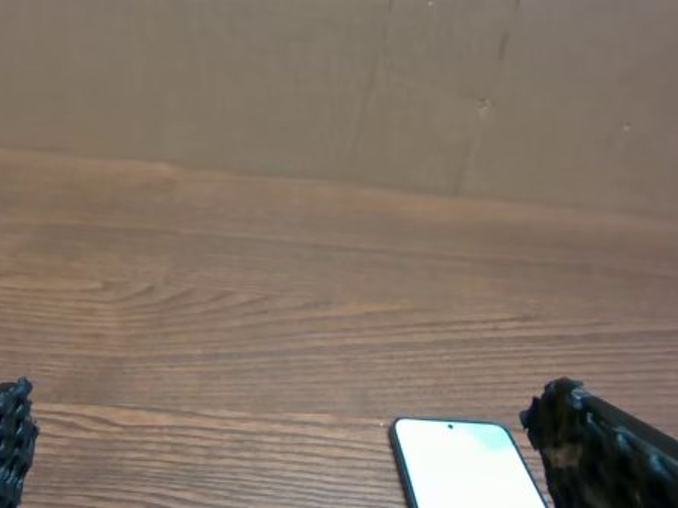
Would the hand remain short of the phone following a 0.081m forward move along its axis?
Yep.
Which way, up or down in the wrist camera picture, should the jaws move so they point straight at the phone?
Down.
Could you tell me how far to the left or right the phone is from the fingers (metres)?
0.111m to the right.
